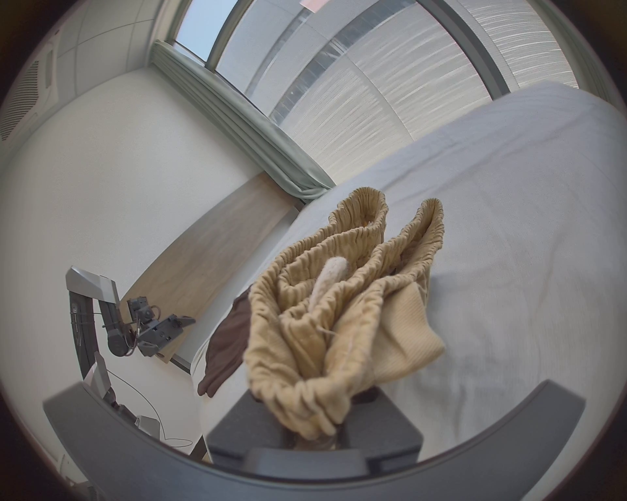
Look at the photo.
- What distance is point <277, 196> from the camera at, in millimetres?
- 1319 mm.
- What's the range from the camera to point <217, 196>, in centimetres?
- 105.8 cm.
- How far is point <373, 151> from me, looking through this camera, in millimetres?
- 1039 mm.
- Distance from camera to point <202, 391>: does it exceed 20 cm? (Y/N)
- Y.
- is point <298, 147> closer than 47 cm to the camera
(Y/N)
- N.
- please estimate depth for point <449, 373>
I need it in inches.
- 4.6 in.
